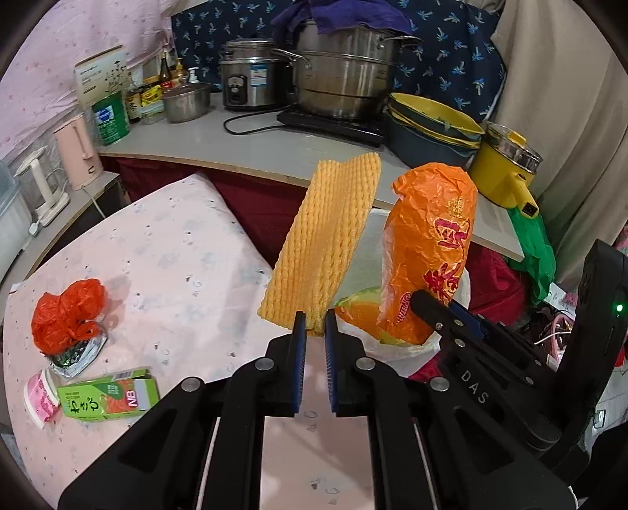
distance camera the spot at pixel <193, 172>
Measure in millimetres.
522 millimetres
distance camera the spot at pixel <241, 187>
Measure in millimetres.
608 millimetres
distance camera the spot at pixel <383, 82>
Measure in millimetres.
467 millimetres
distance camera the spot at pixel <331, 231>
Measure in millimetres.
142 millimetres
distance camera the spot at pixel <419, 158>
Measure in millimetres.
459 millimetres
